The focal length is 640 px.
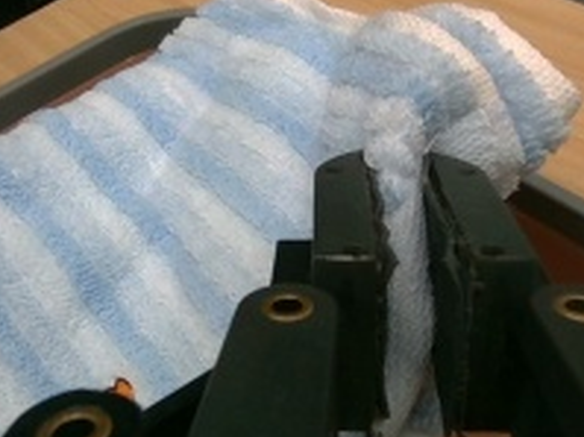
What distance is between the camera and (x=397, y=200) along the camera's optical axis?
0.095 metres

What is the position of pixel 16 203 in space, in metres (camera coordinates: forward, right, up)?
(0.131, -0.055, 0.003)

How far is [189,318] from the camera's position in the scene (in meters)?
0.114

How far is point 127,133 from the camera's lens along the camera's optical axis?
5.96 inches

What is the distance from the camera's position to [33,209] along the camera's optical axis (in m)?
0.131

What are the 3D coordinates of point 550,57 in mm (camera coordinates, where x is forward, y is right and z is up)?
(312, 132, 83)

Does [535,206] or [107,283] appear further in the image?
[535,206]

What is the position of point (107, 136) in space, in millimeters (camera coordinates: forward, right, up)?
(149, -42, 19)

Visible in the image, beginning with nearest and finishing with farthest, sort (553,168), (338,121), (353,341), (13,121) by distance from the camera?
(353,341)
(338,121)
(13,121)
(553,168)

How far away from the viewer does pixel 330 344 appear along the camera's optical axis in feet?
0.211

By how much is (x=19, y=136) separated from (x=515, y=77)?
109 millimetres

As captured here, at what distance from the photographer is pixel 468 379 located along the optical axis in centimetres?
7.7

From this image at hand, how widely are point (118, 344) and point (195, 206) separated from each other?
0.106 feet

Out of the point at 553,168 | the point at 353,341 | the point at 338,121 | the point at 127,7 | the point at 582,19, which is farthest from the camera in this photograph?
the point at 127,7

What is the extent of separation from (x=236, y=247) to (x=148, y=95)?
6.1cm

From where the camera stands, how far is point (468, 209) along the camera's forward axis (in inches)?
3.34

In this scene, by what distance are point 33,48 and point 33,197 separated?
0.267 meters

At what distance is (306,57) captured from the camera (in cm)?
15.6

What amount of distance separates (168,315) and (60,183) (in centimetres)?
4.2

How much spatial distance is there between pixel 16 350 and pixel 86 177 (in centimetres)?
4.2

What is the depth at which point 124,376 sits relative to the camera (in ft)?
0.357

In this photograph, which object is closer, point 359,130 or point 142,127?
point 359,130
